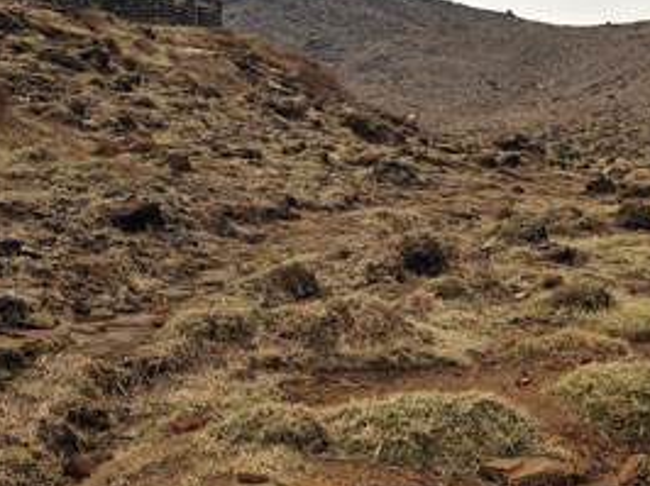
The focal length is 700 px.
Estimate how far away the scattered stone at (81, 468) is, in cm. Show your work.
Edges: (63, 467), (98, 467)
True size ≈ 30.4 cm
Size in pixels = 98 - 63 = 35 px
Distance = focal length * true size / size in pixels = 700 * 30.4 / 35 = 608.0 cm
